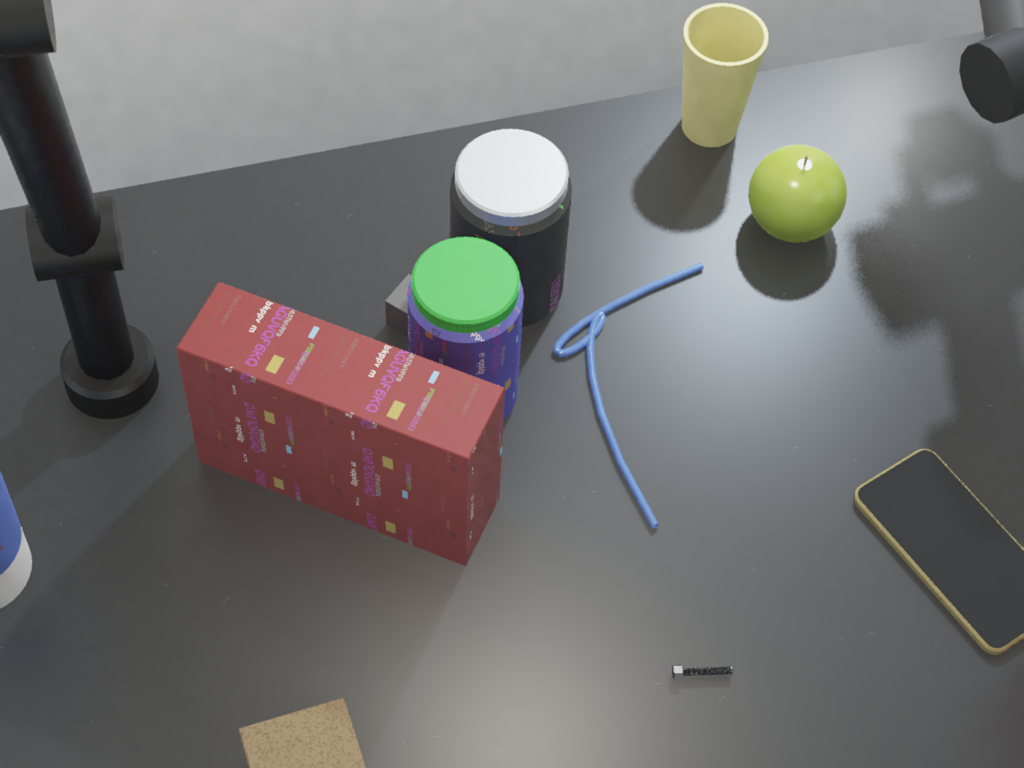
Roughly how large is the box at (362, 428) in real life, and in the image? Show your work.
Actual size ≈ 24.2 cm
Endpoints: (178, 356), (499, 482)
Size in pixels = √((499 − 178)² + (482 − 356)²) = 345 px
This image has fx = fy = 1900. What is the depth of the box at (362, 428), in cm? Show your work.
Distance = focal length × actual size / size in pixels = 1900 × 24.2 / 345 = 133.3 cm
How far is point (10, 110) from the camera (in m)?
1.045
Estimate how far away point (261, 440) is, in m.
1.334
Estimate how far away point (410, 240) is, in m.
1.522
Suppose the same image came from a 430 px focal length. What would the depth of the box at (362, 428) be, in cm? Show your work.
Distance = focal length × actual size / size in pixels = 430 × 24.2 / 345 = 30.2 cm
